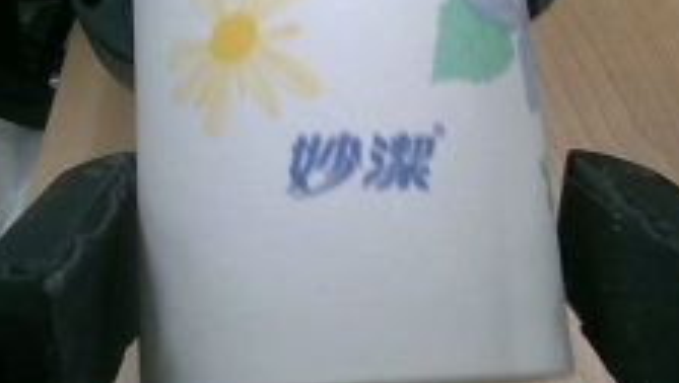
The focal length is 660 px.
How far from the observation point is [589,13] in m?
0.305

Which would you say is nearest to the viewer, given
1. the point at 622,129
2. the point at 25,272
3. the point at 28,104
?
the point at 25,272

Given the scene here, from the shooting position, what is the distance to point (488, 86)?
0.075 meters

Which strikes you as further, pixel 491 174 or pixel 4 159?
pixel 4 159

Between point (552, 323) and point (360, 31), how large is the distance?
3.9 cm

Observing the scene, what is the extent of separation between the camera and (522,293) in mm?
74

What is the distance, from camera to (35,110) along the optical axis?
34.2 centimetres

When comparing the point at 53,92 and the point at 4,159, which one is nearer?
the point at 4,159

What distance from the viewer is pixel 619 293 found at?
0.079m

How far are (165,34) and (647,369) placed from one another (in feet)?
0.221

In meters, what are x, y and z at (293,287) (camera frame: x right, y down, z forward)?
(-0.005, 0.010, 0.069)

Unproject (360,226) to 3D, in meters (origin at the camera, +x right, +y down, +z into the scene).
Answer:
(0.002, 0.004, 0.069)

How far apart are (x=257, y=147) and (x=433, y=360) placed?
2.9cm

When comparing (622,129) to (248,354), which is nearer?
(248,354)

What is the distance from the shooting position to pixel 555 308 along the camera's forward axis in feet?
0.257

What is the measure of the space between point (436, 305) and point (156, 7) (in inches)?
1.94

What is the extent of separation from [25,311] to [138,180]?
1.02 inches

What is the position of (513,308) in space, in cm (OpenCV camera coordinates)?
(1.9, 1.3, 7.3)

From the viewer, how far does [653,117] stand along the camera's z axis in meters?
0.264

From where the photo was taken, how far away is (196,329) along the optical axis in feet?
0.243

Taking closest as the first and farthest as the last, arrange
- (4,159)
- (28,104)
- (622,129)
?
(622,129), (4,159), (28,104)

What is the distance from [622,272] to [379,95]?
3.5 cm

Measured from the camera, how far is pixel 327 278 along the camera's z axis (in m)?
0.069
